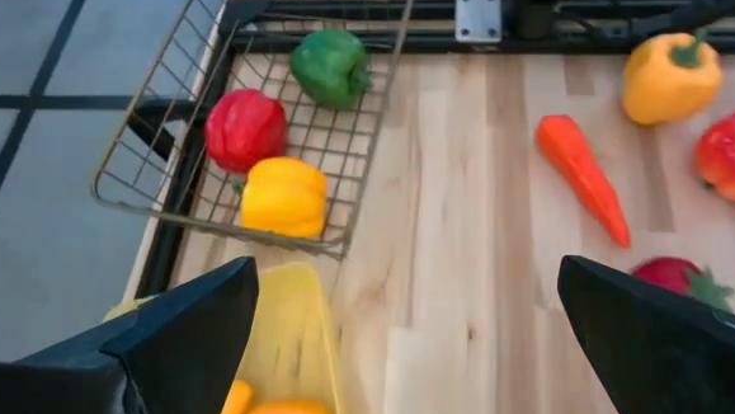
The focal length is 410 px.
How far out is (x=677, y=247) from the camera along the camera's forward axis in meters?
0.376

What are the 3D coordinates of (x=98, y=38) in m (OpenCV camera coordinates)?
(-1.201, -0.751, 1.824)

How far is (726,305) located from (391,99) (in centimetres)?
35.7

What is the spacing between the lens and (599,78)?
1.496 feet

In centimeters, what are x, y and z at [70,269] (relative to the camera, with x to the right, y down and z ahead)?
(-100.2, 21.2, 138.2)

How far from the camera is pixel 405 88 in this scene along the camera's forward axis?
48.2 centimetres

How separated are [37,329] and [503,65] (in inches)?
62.25

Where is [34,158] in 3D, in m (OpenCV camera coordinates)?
(-1.297, -0.191, 1.596)

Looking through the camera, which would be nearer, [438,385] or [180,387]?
[180,387]

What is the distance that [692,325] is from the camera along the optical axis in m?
0.067

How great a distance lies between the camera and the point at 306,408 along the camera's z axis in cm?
32.0

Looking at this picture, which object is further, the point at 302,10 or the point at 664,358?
the point at 302,10

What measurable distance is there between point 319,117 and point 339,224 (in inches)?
5.31

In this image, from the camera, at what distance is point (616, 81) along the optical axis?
45.2cm

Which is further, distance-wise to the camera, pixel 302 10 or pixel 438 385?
pixel 302 10

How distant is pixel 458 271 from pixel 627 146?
222mm

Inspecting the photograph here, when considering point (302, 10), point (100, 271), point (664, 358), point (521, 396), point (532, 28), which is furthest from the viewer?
point (100, 271)

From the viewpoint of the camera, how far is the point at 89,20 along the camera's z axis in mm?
1886

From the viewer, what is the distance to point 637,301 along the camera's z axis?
0.257 feet

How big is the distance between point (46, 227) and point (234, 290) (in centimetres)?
176.8

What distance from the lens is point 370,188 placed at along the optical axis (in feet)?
1.432

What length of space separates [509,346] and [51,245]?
1630 mm

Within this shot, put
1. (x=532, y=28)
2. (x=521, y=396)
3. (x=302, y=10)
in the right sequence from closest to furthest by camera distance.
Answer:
(x=521, y=396) < (x=532, y=28) < (x=302, y=10)
